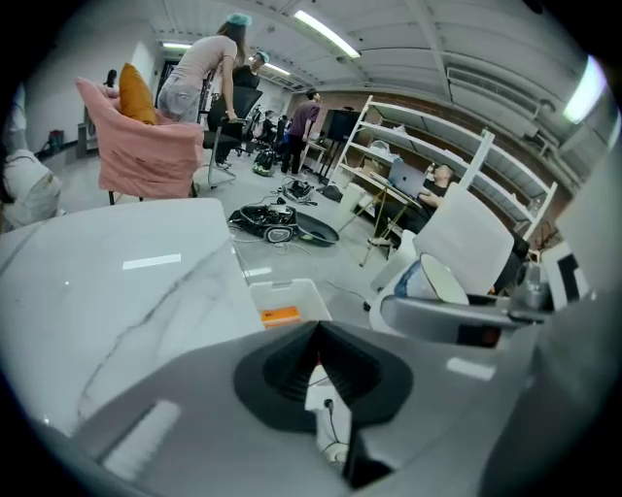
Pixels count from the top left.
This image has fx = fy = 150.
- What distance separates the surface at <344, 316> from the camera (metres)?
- approximately 0.751 metres
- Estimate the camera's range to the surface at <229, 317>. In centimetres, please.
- approximately 18.3 centimetres
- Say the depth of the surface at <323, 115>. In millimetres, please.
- approximately 3278 millimetres
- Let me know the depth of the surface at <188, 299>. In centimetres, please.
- approximately 17.1 centimetres
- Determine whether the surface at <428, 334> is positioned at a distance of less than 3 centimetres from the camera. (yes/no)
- no
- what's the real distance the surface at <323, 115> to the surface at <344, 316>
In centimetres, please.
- approximately 485.1 centimetres
